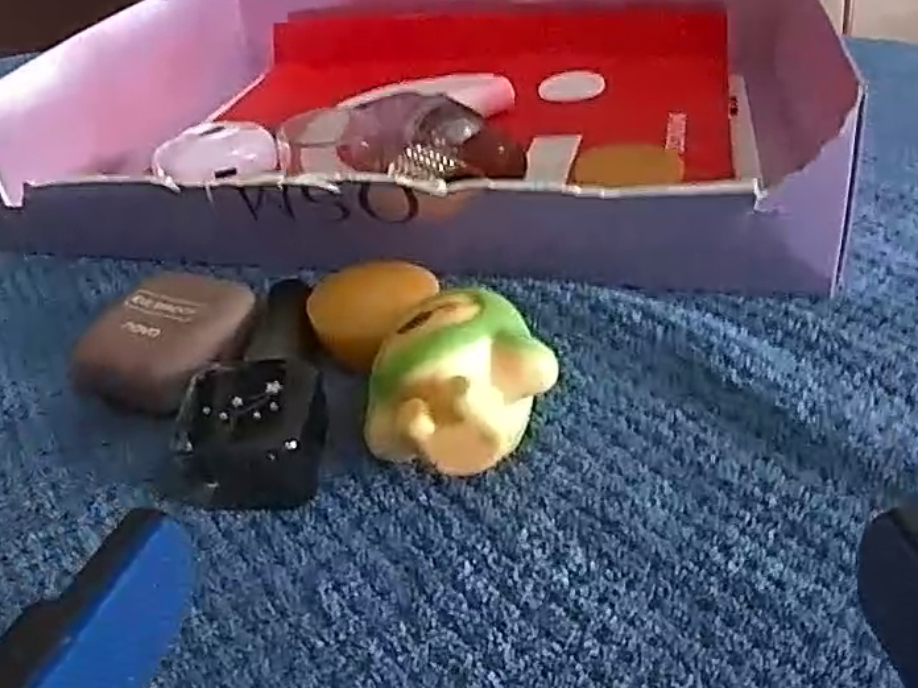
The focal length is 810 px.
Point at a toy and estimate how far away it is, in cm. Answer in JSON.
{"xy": [464, 371], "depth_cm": 17.1}
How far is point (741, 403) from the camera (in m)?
0.196
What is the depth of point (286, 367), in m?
0.193
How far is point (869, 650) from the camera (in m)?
0.135
